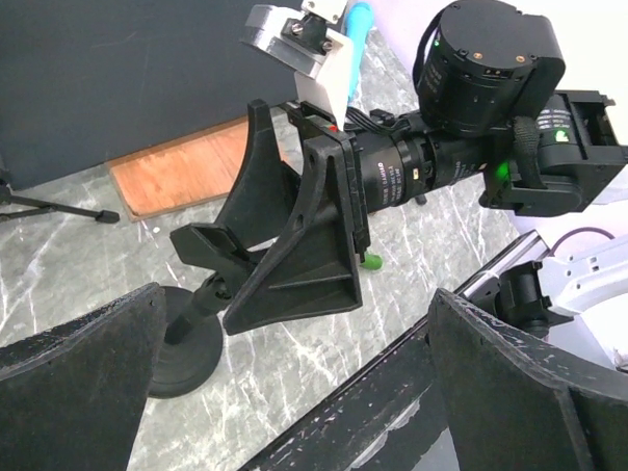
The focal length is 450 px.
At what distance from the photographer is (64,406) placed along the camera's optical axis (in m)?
0.088

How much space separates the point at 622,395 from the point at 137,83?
0.465 m

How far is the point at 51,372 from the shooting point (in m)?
0.083

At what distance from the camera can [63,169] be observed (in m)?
0.437

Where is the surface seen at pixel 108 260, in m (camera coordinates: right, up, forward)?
(-0.208, -0.025, 0.453)

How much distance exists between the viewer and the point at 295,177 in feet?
1.053

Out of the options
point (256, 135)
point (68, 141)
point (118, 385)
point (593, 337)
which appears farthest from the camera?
point (593, 337)

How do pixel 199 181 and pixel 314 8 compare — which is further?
pixel 199 181

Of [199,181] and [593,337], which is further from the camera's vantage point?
[593,337]

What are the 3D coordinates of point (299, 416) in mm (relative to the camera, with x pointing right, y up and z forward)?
(-15, -195, 480)

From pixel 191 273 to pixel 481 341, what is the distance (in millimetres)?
422

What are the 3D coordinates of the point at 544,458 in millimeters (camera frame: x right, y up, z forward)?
(39, -38, 75)

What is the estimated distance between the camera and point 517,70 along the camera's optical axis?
0.722ft

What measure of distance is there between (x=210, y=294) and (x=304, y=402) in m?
0.227

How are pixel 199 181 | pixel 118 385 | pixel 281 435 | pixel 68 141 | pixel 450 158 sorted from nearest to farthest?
pixel 118 385
pixel 450 158
pixel 68 141
pixel 281 435
pixel 199 181

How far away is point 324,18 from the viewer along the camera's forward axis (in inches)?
9.23

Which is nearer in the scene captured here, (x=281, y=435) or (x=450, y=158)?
(x=450, y=158)

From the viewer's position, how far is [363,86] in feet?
2.553

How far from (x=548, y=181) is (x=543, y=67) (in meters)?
0.076

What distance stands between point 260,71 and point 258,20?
327 millimetres

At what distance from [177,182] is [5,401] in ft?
1.520

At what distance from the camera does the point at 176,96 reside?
481 millimetres

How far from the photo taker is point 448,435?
0.554m
